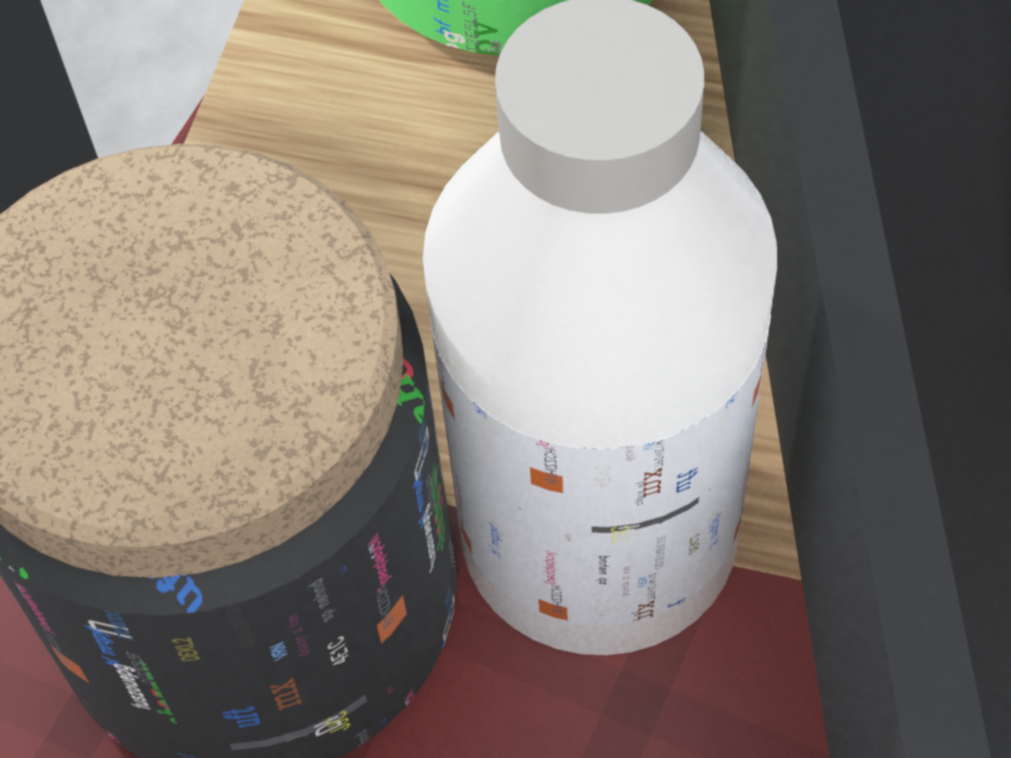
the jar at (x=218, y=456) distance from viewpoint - 12 inches
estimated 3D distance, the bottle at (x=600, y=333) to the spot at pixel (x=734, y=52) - 6 inches
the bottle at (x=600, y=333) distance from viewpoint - 12 inches
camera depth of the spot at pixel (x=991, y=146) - 18 inches
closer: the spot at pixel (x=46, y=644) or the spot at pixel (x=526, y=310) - the spot at pixel (x=526, y=310)
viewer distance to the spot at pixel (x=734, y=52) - 17 inches
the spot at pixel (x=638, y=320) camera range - 12 inches
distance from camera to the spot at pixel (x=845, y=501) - 13 inches
